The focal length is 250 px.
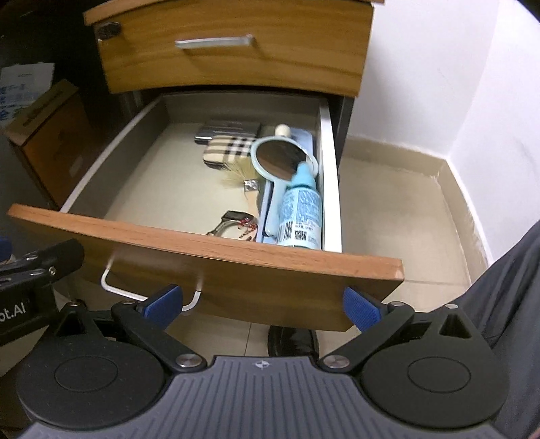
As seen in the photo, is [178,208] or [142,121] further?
[142,121]

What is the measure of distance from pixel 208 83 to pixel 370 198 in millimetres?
594

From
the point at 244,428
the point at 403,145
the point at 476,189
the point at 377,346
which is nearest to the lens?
the point at 244,428

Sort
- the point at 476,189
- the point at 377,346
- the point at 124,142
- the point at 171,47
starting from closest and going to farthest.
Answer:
the point at 377,346 < the point at 171,47 < the point at 124,142 < the point at 476,189

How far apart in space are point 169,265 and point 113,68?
0.34 m

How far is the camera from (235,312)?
0.20m

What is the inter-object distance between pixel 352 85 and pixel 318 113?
12.1 centimetres

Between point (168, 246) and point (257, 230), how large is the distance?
0.459ft

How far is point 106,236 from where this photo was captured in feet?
0.47

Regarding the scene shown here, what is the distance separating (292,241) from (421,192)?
76.3 cm

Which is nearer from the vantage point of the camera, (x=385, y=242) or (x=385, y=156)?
(x=385, y=242)

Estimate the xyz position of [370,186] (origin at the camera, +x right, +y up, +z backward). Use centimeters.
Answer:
(35.2, 13.2, -74.9)

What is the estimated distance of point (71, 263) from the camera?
0.345 ft

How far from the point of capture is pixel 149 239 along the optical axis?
0.14 m

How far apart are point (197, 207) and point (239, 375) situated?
289 millimetres

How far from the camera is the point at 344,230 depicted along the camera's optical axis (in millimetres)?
645

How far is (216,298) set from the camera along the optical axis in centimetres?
18.8

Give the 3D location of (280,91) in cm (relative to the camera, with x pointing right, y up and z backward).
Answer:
(3.5, 24.3, -40.3)

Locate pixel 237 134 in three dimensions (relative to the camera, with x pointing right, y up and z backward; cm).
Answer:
(-4.0, 15.6, -40.2)

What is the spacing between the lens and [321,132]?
1.055ft

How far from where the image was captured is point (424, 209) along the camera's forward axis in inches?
27.33

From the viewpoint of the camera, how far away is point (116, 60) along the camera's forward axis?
0.27 meters

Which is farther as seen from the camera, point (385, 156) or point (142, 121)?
point (385, 156)
